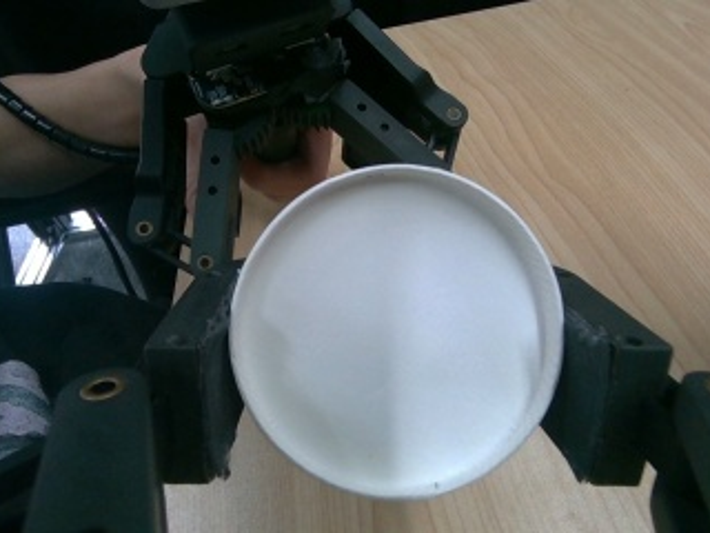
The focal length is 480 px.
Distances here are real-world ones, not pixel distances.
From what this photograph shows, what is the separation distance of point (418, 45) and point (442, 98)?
0.298 metres

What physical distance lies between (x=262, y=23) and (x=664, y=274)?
0.206 meters

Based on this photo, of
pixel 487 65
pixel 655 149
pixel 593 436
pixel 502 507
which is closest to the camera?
pixel 593 436

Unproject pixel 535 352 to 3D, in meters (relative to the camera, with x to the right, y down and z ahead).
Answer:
(0.030, 0.014, 0.081)

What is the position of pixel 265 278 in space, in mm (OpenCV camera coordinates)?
(-15, 2, 81)

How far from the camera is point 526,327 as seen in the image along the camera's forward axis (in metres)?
0.082

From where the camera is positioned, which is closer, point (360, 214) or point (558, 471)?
point (360, 214)

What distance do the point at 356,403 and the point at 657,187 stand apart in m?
0.260

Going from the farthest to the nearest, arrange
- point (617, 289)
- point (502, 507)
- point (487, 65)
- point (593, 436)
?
point (487, 65) > point (617, 289) > point (502, 507) > point (593, 436)

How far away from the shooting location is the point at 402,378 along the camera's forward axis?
8.0cm

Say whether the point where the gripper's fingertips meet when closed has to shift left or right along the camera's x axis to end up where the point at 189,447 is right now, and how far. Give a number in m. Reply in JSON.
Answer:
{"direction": "left", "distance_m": 0.029}

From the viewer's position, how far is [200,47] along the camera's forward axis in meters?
0.151

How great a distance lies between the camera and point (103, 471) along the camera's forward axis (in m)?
0.050

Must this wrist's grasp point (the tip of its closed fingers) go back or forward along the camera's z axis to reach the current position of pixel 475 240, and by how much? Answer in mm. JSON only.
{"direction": "back", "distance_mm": 30}

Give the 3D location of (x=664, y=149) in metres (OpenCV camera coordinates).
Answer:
(0.183, -0.069, 0.290)

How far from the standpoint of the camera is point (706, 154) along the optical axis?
282 mm

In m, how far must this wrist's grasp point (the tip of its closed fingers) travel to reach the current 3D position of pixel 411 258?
0.032

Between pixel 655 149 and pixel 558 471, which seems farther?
pixel 655 149

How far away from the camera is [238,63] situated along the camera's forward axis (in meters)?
0.160

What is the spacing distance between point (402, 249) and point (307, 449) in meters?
0.036

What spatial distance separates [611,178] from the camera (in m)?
0.278

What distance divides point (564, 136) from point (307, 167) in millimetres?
192

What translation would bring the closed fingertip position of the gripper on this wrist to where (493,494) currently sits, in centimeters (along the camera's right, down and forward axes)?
(4.4, 7.4, 6.0)

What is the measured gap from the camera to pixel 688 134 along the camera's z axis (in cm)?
29.7

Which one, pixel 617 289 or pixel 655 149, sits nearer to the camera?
pixel 617 289

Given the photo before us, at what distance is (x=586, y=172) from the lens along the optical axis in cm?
28.5
